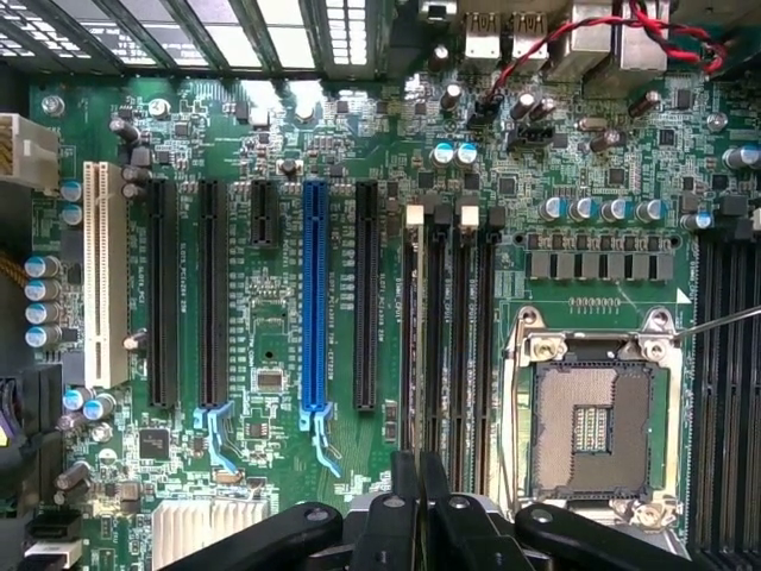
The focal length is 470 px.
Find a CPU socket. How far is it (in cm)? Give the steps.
Location: (590, 428)
Edge pixels: (502, 410), (680, 419)
Apparent size = √((680 - 502)² + (419 - 410)²) = 178 px
Real size ≈ 7.8 cm
Depth = focal length · real size / apparent size = 470 · 7.8 / 178 = 20.6 cm
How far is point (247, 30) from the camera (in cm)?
15.3
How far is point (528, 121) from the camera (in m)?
0.192
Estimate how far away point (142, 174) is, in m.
0.183
